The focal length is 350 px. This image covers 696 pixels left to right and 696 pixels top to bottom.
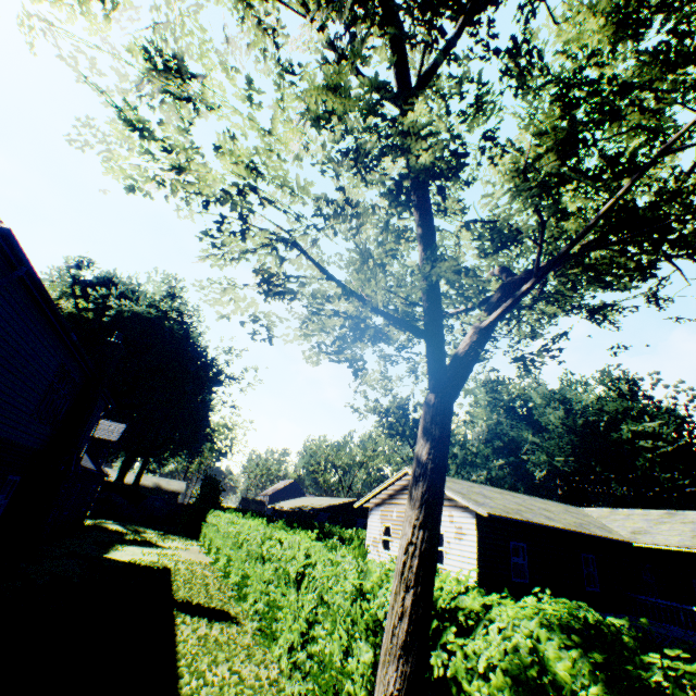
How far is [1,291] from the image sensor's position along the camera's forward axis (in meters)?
7.79

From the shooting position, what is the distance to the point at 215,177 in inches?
166

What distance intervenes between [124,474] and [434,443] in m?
74.4

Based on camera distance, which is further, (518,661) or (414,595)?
(414,595)

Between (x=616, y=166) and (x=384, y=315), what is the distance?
17.0ft

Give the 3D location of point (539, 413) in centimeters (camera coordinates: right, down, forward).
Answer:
(3685, 1263, 6681)

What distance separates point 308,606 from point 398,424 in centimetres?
4419

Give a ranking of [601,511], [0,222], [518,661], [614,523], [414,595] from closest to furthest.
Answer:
[518,661], [414,595], [0,222], [614,523], [601,511]

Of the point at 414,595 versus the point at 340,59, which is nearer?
the point at 414,595

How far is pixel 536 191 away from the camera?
261 cm

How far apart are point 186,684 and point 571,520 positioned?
66.7 feet

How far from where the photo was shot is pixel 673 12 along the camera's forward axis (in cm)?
197

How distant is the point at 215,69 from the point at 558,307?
11.5 metres

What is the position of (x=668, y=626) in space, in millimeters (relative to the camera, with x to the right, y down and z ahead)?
(15041, 13101, 16344)

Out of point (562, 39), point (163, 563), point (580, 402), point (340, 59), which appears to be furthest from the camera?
point (580, 402)

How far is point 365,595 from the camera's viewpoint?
6.03m

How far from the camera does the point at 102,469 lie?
2489 cm

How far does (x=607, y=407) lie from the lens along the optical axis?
60.2 metres

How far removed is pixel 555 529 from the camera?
16.4 m

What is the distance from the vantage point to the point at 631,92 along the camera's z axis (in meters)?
2.78

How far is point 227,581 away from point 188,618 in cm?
551

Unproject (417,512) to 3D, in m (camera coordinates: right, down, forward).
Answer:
(0.91, 2.18, 4.60)

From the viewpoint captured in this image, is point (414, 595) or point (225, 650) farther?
point (225, 650)
